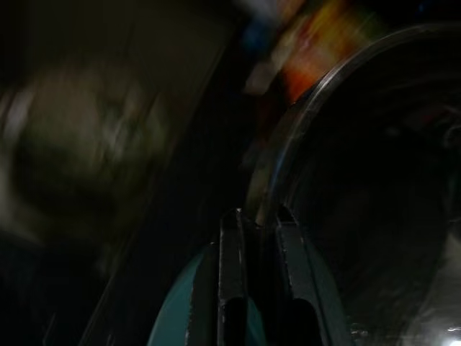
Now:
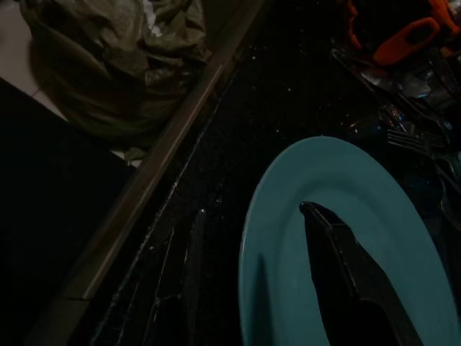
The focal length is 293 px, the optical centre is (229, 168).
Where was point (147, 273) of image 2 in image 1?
on the gripper
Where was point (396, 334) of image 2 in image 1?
on the gripper
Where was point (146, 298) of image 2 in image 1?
on the gripper
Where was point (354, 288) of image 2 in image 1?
on the gripper
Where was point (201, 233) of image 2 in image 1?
on the gripper
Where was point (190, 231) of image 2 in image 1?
on the gripper
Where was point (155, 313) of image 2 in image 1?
on the gripper
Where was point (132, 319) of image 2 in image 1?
on the gripper
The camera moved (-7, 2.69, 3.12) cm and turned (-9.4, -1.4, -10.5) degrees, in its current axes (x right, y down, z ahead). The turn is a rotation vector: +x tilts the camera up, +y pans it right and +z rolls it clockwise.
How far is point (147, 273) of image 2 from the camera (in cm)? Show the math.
In image 1: it moves with the camera, so can't triangulate
Depth by eye ≈ 7.5 cm
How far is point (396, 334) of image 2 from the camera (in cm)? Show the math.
In image 1: it moves with the camera, so can't triangulate
Depth by eye ≈ 6.2 cm
